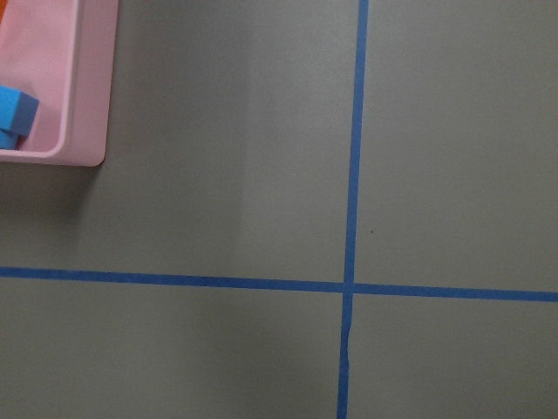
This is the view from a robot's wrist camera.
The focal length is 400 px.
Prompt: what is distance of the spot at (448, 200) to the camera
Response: 0.404 m.

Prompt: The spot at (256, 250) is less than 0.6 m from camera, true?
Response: Yes.

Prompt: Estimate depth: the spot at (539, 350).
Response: 0.401 m.

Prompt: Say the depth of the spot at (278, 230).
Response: 0.393 m.

